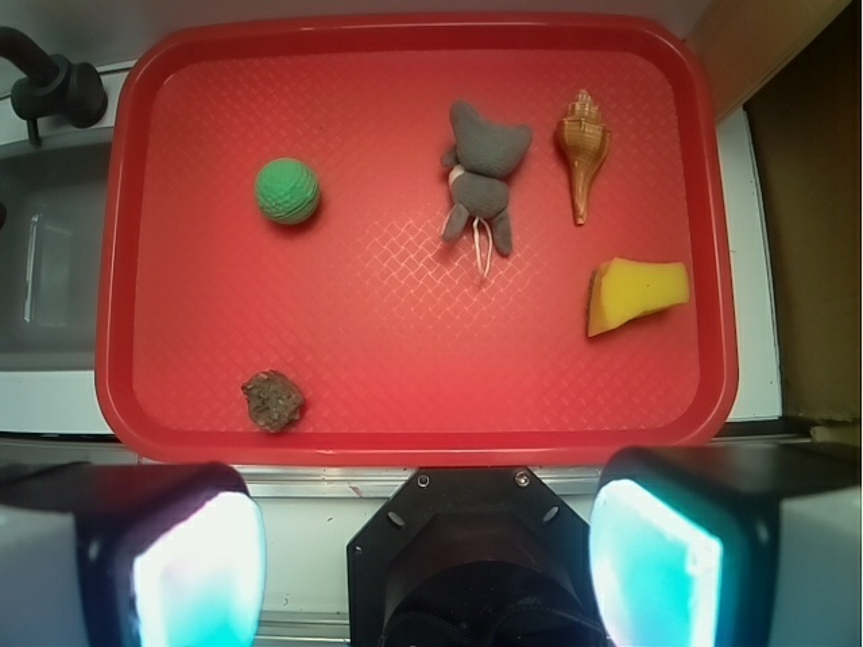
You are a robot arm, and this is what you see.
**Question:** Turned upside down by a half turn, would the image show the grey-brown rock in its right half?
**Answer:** Yes.

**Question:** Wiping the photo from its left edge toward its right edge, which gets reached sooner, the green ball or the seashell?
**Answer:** The green ball.

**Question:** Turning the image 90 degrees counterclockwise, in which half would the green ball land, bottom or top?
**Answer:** Bottom.

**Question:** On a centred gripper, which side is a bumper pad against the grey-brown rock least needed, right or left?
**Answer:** Right.

